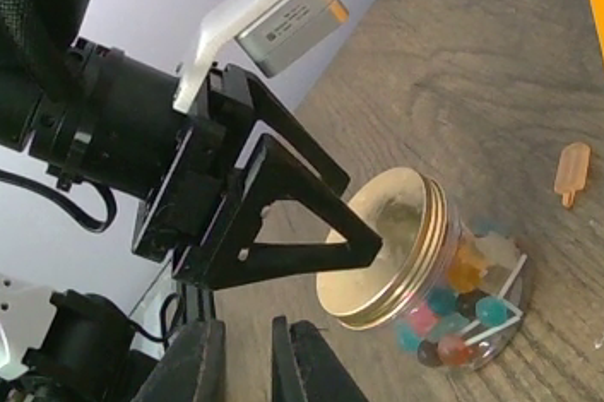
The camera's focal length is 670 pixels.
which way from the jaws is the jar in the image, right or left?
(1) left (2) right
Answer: 2
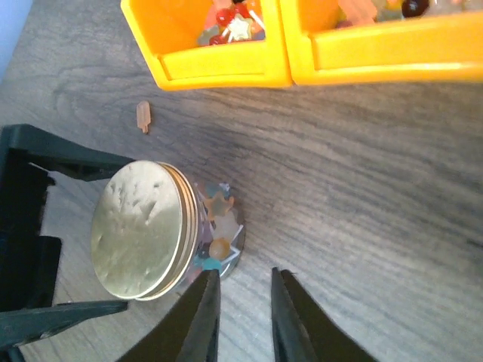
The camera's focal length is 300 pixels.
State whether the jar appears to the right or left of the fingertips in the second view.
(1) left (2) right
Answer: 1
